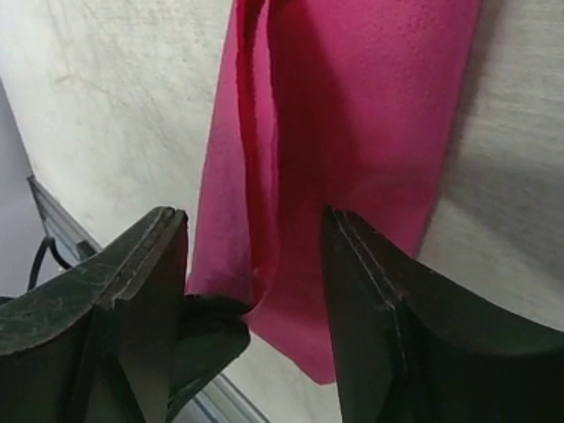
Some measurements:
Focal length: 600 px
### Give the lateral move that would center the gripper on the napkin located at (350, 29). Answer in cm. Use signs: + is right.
2.5

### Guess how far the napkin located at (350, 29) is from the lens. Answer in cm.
13.5

